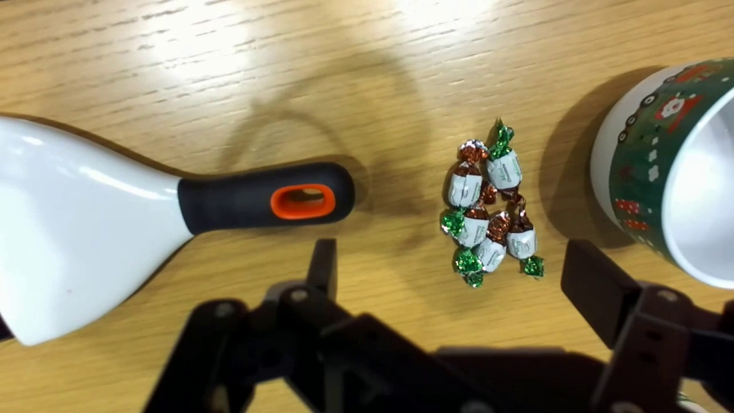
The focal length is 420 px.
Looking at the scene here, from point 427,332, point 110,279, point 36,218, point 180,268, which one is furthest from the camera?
point 427,332

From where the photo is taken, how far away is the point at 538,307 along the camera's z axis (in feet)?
1.073

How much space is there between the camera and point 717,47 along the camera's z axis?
270 millimetres

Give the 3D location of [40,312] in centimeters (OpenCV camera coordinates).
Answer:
(-20.0, 6.3, 25.5)

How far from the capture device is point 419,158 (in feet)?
0.907

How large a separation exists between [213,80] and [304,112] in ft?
0.184

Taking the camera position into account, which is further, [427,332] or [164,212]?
[427,332]

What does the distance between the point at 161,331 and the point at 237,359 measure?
240 millimetres

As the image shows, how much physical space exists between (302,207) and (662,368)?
19.1cm

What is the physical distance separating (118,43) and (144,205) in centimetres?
9.2

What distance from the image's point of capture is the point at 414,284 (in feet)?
1.014

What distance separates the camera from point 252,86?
25.2cm

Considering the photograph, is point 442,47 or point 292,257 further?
point 292,257

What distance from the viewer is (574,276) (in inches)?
5.93

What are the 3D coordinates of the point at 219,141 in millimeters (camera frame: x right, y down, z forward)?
(-93, -41, 260)

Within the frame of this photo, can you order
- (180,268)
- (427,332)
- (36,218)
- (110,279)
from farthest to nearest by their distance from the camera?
(427,332) > (180,268) > (110,279) > (36,218)

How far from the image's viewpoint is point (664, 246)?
0.217m

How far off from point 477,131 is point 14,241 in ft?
0.926

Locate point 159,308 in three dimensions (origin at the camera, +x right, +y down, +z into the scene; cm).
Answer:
(-14.8, 7.0, 29.5)

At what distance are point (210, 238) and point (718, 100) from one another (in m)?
0.289

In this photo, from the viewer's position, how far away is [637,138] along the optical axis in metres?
0.227

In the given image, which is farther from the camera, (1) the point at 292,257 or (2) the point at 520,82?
(1) the point at 292,257

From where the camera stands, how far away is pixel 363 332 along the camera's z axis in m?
0.093
